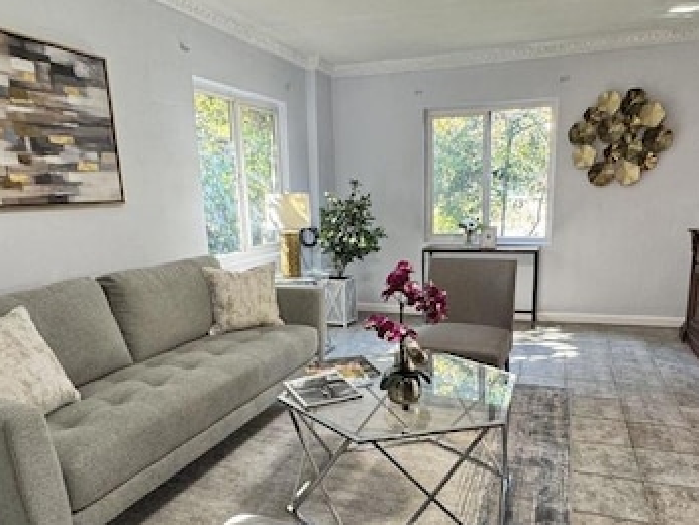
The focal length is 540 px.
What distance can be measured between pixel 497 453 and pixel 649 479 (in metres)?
0.66

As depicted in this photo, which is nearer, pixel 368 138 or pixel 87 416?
pixel 87 416

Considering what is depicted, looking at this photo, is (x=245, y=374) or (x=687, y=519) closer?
(x=687, y=519)

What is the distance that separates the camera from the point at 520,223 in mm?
5106

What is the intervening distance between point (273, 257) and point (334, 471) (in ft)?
8.72

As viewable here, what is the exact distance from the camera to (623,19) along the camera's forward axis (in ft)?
13.3

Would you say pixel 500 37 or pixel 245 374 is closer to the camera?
pixel 245 374

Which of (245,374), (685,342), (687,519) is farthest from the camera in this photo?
(685,342)

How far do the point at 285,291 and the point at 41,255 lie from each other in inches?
51.8

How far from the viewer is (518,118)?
5.01 metres

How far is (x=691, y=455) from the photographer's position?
7.68 ft

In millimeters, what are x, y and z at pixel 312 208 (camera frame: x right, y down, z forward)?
(-335, -481, 5275)

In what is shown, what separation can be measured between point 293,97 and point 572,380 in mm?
3392

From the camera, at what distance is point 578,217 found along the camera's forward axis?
4829mm

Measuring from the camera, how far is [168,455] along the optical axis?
2068 mm

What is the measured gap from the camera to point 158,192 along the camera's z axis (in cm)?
347

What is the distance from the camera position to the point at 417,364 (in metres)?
2.06

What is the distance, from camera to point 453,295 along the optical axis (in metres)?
3.42

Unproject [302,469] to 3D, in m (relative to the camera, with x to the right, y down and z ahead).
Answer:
(-0.21, 0.95, 2.35)

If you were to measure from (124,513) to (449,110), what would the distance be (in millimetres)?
4354

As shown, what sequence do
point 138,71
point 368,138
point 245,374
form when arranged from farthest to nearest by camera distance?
1. point 368,138
2. point 138,71
3. point 245,374

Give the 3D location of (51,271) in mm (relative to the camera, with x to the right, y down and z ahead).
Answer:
(-1464, 66, 2779)

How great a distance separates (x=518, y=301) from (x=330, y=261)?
1902 millimetres
